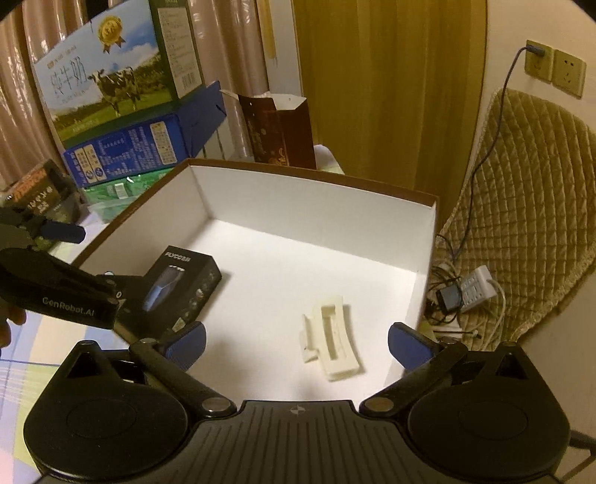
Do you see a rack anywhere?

No

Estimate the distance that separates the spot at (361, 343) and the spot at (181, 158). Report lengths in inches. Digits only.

14.8

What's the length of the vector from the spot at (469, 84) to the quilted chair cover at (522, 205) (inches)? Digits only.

14.0

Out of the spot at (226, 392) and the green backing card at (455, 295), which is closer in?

Not in view

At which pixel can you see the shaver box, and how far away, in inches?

(179, 287), 12.0 inches

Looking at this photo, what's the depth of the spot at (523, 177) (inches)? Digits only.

17.9

